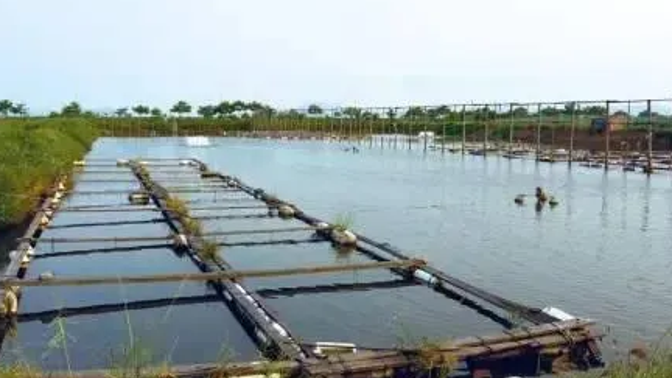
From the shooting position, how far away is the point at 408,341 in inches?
226

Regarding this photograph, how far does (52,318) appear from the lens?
671 cm

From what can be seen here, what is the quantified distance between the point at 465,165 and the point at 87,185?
516 inches

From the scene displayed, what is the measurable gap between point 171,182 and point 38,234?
314 inches

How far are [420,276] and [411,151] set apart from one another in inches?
1088

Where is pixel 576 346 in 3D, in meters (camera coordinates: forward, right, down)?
(5.39, 1.74, 1.14)

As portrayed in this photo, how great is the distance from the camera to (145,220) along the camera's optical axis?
12.6 metres

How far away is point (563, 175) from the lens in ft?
71.6

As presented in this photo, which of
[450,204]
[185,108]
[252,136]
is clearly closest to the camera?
[450,204]

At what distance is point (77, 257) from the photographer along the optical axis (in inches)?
372

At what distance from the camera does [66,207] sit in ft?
41.1

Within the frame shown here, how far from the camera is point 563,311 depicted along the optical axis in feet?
21.1

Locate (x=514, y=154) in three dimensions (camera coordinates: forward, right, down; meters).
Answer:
(29.89, 7.23, -1.40)

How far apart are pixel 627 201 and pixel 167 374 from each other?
14.0m

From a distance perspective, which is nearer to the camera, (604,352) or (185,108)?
(604,352)

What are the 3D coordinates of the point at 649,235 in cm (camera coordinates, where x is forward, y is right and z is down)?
(1126, 475, 70)

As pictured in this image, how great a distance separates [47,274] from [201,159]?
22326 mm

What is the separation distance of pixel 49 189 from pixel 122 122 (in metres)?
43.3

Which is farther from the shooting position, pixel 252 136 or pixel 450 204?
pixel 252 136

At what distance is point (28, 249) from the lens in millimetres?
8613

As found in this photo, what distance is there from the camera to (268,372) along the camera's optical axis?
14.4ft

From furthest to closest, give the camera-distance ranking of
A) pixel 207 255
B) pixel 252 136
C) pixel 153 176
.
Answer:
pixel 252 136
pixel 153 176
pixel 207 255
